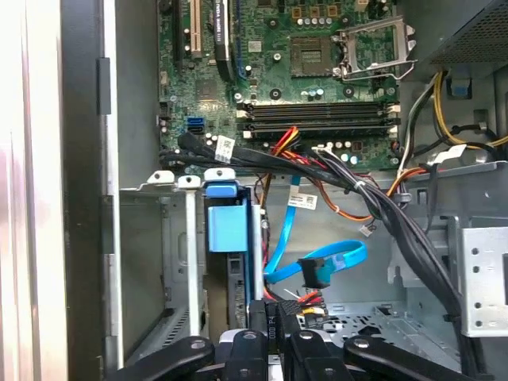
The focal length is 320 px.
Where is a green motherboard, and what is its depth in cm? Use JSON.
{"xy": [278, 83], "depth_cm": 32.5}
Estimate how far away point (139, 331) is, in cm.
24.4
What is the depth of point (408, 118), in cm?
32.1
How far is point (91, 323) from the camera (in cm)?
16.4
